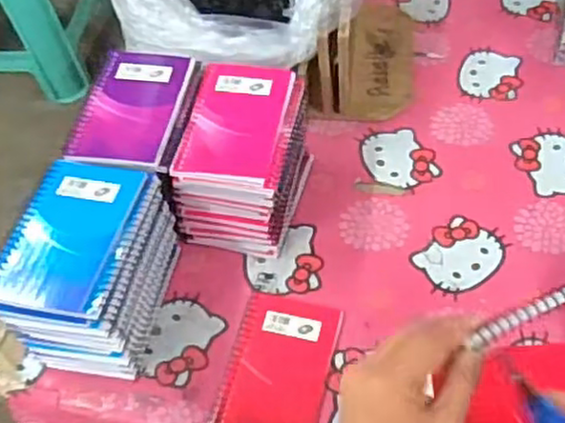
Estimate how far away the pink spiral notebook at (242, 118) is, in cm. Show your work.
Edges: (243, 65), (220, 184)
True span ≈ 10.9 cm
Span in the image = sqrt((243 - 220)^2 + (184 - 65)^2) = 121 px
Focal length ≈ 700 px
Depth = focal length * true span / span in the image = 700 * 10.9 / 121 = 63.1 cm
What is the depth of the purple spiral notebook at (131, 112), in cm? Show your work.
Edges: (152, 54), (115, 165)
True span ≈ 10.7 cm
Span in the image = sqrt((152 - 115)^2 + (165 - 54)^2) = 117 px
Depth = focal length * true span / span in the image = 700 * 10.7 / 117 = 64.0 cm
